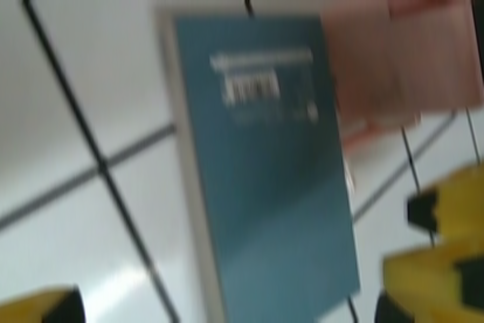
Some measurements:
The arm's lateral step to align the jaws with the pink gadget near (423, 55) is 4 in to the right.
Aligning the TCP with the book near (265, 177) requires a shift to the right.
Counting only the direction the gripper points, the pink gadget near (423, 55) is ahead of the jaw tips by 5 in.
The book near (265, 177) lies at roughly 8 in from the camera.
